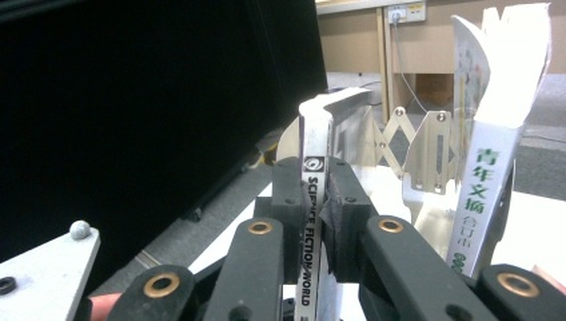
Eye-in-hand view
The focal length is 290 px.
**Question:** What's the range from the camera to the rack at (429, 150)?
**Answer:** 1.2 feet

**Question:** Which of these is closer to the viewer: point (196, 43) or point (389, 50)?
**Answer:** point (196, 43)

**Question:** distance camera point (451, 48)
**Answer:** 4.4 feet

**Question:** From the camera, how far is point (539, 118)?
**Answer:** 4.9 feet

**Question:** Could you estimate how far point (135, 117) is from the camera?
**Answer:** 3.6 feet

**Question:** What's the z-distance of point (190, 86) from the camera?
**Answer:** 4.1 feet

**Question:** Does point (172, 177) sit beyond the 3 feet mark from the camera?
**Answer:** yes

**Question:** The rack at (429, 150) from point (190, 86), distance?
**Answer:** 3.6 feet

